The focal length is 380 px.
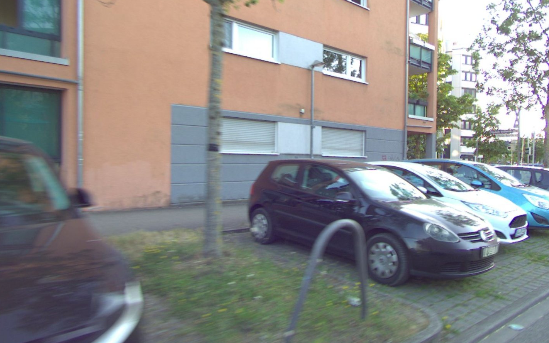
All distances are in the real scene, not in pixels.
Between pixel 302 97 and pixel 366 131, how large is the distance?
360 centimetres

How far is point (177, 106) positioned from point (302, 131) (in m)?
4.47

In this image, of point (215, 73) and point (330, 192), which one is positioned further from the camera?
point (330, 192)

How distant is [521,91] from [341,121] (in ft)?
21.9

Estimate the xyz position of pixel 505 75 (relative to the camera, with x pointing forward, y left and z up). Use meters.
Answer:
(14.12, -8.62, 3.45)

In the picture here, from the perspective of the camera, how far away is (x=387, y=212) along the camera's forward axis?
467cm

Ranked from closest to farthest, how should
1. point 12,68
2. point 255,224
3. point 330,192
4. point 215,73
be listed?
point 215,73 → point 330,192 → point 255,224 → point 12,68

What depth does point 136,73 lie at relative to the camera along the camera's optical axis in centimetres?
940

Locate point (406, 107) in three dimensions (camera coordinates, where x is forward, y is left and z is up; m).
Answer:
(16.60, -5.75, 2.68)

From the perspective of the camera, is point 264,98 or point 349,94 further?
point 349,94

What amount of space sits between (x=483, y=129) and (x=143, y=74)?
33278mm

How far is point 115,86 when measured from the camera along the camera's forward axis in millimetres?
9102

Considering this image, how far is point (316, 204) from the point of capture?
18.1 ft

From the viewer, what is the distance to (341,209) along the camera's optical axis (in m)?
5.12

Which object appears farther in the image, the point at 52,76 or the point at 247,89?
the point at 247,89

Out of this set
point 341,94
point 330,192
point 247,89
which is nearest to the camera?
point 330,192

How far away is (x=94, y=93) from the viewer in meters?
8.79

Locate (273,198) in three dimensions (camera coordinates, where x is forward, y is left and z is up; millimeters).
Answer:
(6365, 9, -437)

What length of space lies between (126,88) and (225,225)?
4.25 meters

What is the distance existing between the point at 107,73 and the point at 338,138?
8.18m

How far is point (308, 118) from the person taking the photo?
13.0 metres

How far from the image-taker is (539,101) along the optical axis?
14.2m

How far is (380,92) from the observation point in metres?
15.5
